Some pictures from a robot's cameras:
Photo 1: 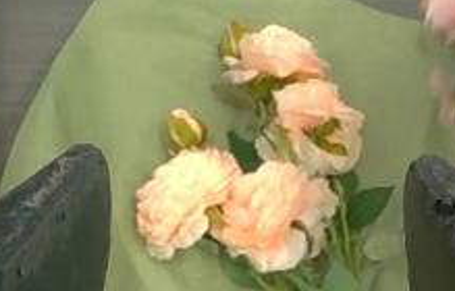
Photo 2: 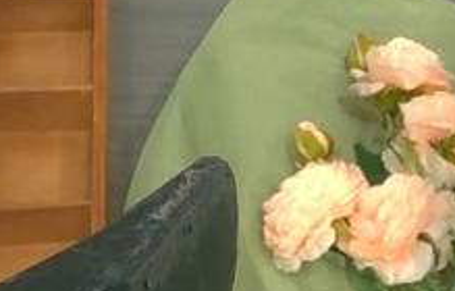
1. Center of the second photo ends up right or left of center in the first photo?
left
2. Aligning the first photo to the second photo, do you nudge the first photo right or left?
right
